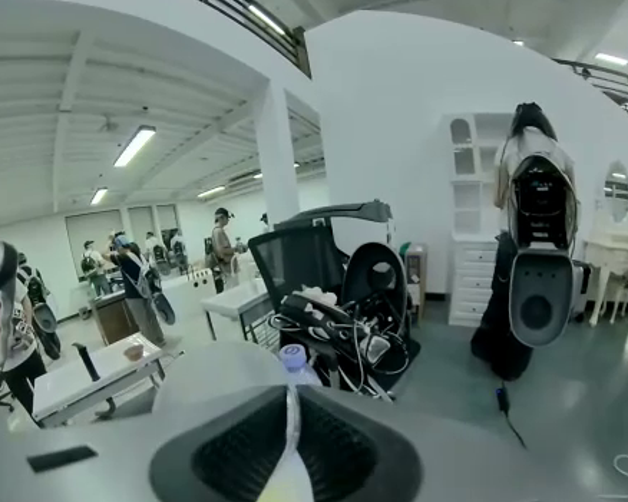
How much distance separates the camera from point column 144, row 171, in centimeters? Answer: 347.4 cm
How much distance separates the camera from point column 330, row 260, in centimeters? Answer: 116.8 cm
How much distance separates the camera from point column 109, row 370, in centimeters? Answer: 64.2 cm
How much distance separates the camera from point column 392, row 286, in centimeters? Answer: 96.7 cm
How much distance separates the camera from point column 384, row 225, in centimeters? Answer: 128.4 cm
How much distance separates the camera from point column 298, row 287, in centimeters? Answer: 94.9 cm
